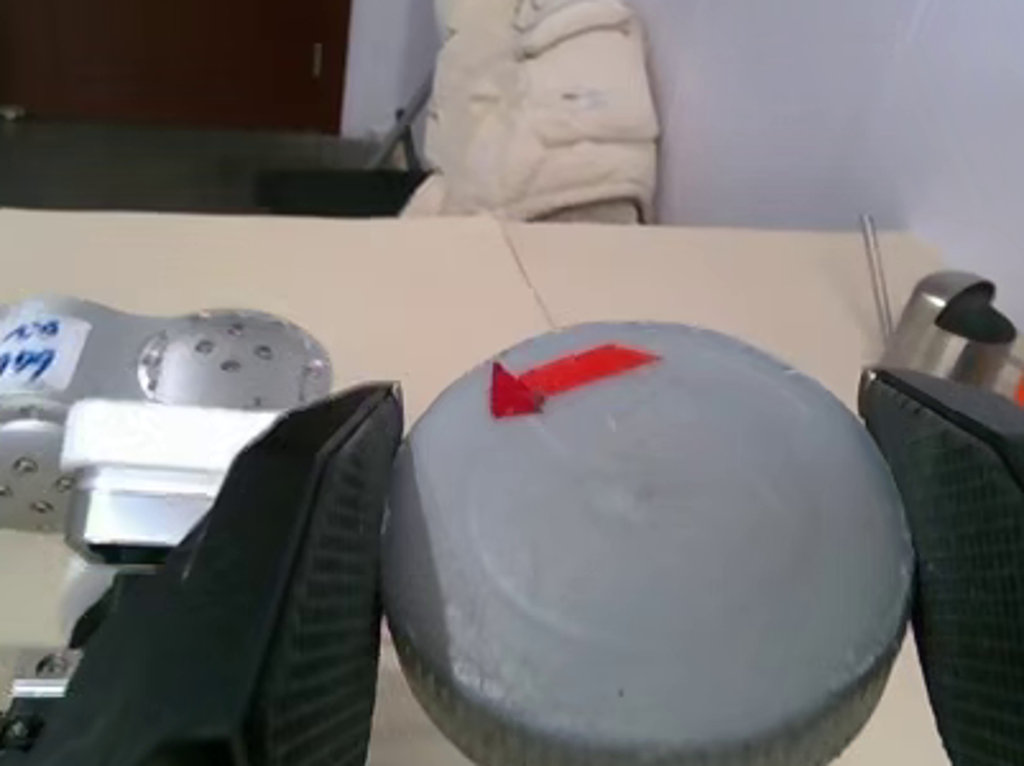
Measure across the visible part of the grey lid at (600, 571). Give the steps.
Real size ≈ 4.5 cm
Edge pixels: (386, 571), (910, 571)
Size in the image = 910 - 386 = 524 px
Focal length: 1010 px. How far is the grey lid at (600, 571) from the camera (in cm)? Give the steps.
Distance = focal length · real size / size in the image = 1010 · 4.5 / 524 = 8.7 cm
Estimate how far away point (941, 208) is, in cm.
86.9
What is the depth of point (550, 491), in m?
0.090
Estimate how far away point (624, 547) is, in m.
0.085
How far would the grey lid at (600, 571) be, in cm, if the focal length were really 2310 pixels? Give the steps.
Distance = focal length · real size / size in the image = 2310 · 4.5 / 524 = 19.8 cm
